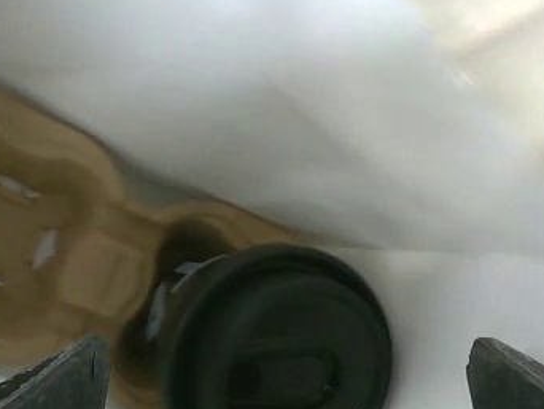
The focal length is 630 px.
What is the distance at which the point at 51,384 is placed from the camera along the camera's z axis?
4.47 inches

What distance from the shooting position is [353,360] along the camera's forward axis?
0.756 ft

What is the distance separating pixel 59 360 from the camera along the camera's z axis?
12.3 centimetres

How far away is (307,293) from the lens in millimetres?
225

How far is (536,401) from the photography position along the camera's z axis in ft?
0.34

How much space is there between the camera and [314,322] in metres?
0.23
